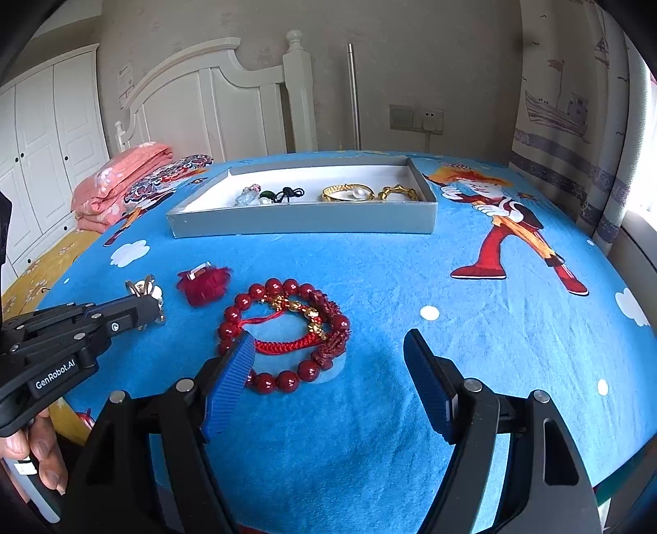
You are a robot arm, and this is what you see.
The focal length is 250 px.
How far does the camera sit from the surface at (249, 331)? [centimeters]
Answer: 15.5 centimeters
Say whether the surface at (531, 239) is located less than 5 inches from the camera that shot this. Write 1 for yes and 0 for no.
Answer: 0
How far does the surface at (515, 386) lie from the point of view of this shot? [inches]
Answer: 4.1 inches
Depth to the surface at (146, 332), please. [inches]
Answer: 6.2 inches
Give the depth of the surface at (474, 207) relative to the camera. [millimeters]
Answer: 273 millimeters
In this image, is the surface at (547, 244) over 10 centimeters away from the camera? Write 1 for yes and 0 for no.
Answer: 1
